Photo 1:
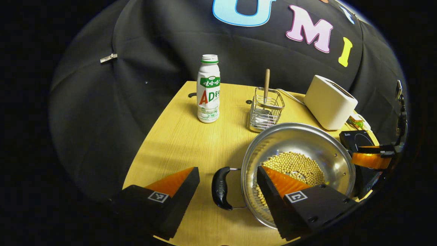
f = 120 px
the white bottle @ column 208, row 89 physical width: 5.3 centimeters
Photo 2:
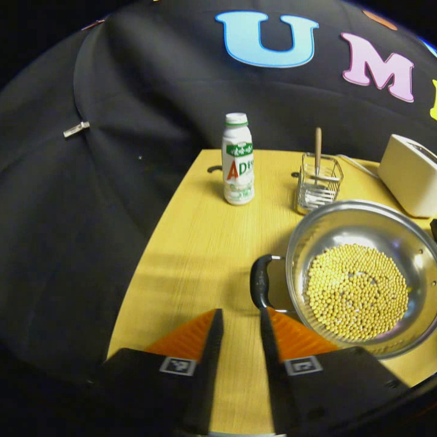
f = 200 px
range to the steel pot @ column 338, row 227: 31.3 centimeters
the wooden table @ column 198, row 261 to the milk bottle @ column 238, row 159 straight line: 19.8 centimeters
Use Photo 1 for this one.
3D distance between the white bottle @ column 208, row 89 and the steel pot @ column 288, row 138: 22.7 centimeters
